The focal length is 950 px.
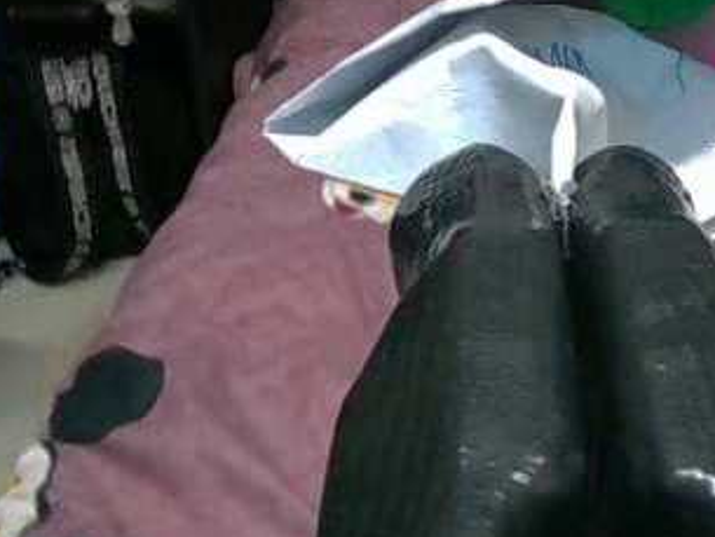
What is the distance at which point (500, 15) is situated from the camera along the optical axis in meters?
0.125

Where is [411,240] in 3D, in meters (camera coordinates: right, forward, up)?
(0.005, 0.089, 0.003)

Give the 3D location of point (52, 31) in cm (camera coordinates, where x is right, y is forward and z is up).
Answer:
(-34.5, 110.4, 27.2)

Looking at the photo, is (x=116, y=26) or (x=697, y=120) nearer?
(x=697, y=120)

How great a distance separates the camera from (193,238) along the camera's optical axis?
2.282 ft

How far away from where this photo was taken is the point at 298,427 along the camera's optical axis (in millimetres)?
531

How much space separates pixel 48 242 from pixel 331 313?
0.748 m

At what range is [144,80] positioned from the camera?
1.151 meters

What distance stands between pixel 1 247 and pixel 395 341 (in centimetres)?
130.7

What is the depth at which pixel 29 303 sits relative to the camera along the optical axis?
1257mm

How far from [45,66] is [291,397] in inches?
28.13

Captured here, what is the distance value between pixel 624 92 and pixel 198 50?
105.6 centimetres

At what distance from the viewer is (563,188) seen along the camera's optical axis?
10.2 cm

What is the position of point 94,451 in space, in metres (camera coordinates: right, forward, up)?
(-0.132, 0.521, -0.092)

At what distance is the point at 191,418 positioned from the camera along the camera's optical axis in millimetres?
539

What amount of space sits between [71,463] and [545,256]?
1.567 ft

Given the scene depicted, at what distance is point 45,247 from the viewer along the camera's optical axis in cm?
126.2

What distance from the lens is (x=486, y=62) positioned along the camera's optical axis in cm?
12.1

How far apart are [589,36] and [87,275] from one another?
1222mm
